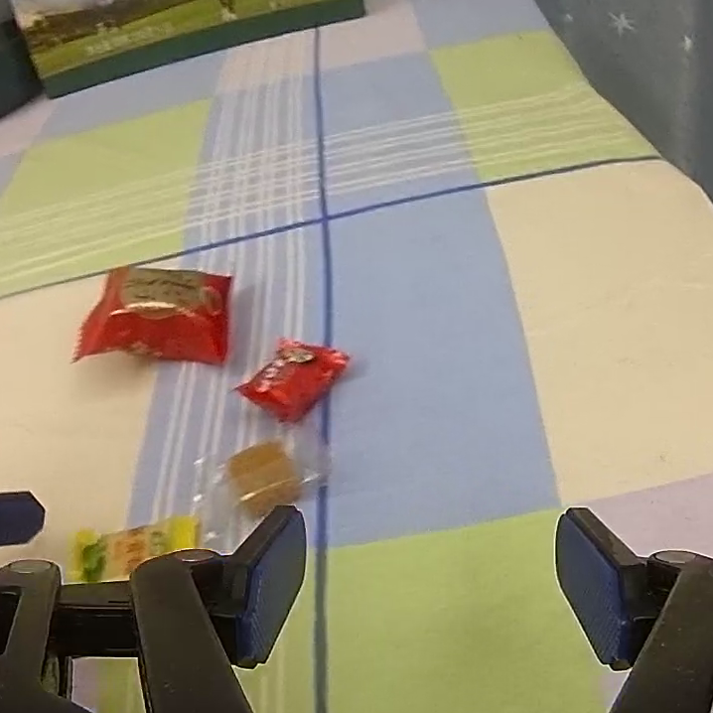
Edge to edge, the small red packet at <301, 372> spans 2.3 centimetres.
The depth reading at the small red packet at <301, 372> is 26.5 centimetres.
